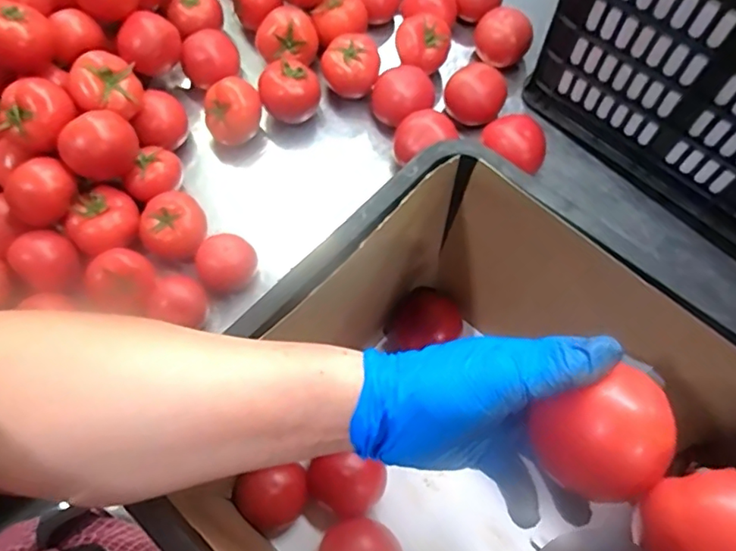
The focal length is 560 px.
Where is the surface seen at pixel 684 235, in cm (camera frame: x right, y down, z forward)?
(38.6, -4.9, 69.8)

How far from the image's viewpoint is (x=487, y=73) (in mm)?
685

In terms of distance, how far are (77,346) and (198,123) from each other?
553 millimetres

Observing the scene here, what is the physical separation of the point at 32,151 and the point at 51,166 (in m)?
0.035

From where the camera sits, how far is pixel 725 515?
0.244 metres

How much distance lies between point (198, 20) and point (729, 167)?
65.9 cm

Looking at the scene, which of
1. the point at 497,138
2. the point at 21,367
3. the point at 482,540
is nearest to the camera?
the point at 21,367

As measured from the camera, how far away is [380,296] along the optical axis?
1.625ft

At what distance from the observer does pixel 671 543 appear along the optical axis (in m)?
0.246

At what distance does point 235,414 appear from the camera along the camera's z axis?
0.899 feet

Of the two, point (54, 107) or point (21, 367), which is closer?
point (21, 367)

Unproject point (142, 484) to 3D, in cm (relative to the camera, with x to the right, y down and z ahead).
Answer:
(-11.4, 10.5, 27.6)

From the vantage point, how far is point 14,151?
59.6 cm

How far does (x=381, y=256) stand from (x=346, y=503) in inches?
9.07

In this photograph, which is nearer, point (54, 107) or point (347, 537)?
point (347, 537)

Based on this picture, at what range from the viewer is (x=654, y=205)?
710 mm

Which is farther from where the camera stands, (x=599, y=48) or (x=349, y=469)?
(x=599, y=48)

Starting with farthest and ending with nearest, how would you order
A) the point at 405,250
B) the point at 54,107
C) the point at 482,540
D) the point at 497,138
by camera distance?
the point at 497,138 > the point at 54,107 > the point at 482,540 > the point at 405,250

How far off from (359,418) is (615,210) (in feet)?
1.801

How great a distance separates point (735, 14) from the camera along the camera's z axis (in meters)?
0.512

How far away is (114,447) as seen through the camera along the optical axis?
0.260 meters

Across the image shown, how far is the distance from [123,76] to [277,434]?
1.667 ft

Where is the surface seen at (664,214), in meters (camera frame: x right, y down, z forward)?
(0.366, -0.075, 0.706)
